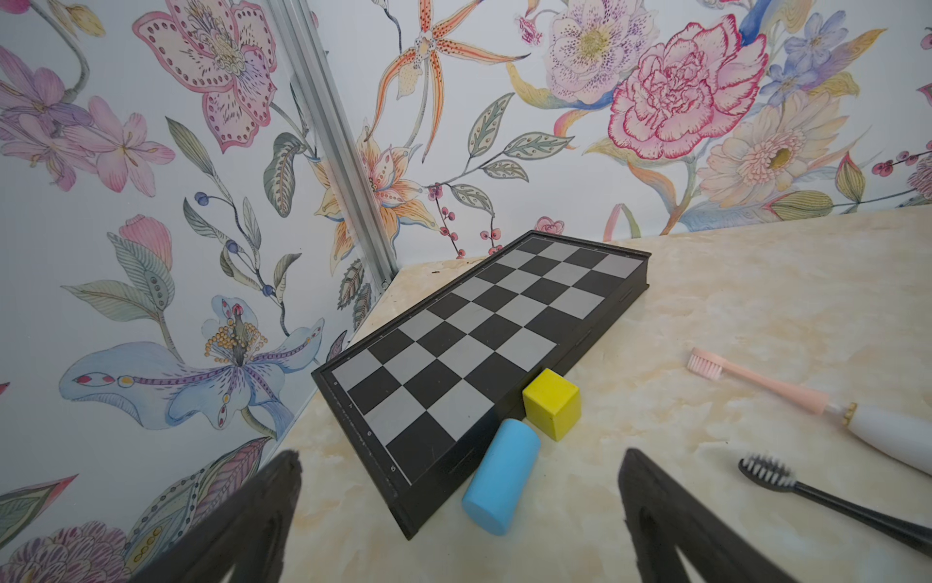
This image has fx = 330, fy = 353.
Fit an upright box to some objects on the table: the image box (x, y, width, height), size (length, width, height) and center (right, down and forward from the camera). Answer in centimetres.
blue cylinder: [462, 419, 79, 117], [5.6, 2.3, 2.9], [2.5, 11.0, 20.6] cm

